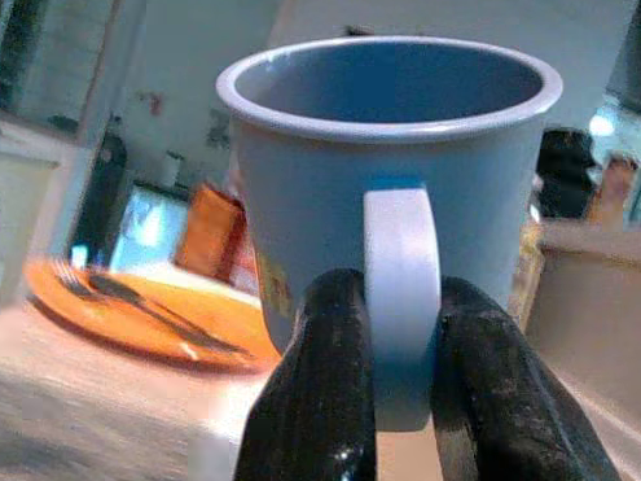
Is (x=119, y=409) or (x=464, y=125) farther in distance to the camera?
(x=119, y=409)

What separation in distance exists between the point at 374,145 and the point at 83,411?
0.270 metres

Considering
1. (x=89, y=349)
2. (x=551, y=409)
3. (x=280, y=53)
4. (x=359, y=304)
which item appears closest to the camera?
(x=551, y=409)

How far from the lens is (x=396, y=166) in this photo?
9.8 cm

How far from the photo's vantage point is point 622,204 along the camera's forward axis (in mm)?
702

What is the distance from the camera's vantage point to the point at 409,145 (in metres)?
0.095

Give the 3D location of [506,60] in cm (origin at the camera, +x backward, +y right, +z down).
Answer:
(-13.8, 5.0, -4.8)

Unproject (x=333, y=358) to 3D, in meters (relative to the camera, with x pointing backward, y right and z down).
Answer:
(-0.067, 0.002, 0.015)

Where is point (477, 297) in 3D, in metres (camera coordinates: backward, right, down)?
(-0.081, 0.025, 0.009)

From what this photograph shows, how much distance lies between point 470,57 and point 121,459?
0.905ft

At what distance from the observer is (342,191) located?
0.104 metres

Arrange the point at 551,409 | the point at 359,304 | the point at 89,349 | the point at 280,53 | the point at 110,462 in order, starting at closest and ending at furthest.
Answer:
1. the point at 551,409
2. the point at 359,304
3. the point at 280,53
4. the point at 110,462
5. the point at 89,349

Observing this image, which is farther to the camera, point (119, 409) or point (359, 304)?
point (119, 409)

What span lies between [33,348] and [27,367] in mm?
29

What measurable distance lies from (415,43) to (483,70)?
0.023 metres

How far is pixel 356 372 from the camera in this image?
0.214 ft

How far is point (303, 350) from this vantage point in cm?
6.9

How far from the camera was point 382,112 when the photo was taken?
16.5cm

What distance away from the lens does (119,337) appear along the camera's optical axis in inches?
14.90

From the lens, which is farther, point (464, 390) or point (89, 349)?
point (89, 349)

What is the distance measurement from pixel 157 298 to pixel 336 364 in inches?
18.54

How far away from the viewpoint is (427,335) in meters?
0.081
